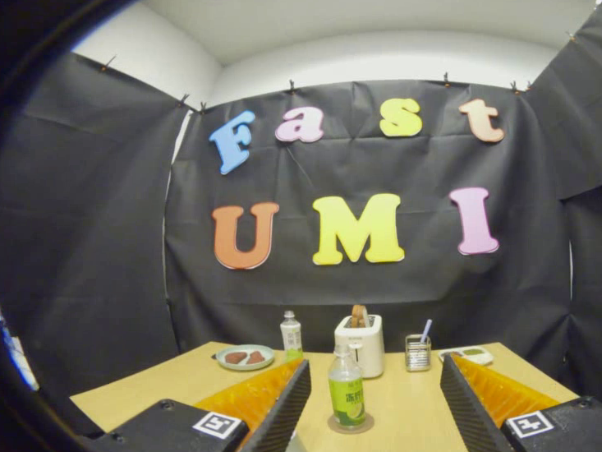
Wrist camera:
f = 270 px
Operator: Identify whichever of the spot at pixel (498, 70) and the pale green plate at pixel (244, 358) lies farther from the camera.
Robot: spot at pixel (498, 70)
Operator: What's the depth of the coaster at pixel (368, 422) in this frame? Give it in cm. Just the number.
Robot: 37.0
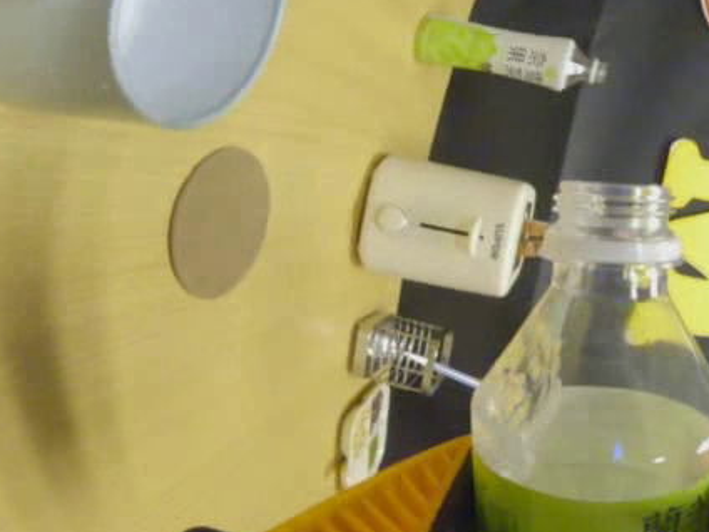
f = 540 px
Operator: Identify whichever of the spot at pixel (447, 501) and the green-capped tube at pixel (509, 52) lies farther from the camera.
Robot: green-capped tube at pixel (509, 52)
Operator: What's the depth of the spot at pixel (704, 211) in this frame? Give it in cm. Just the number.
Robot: 68.5
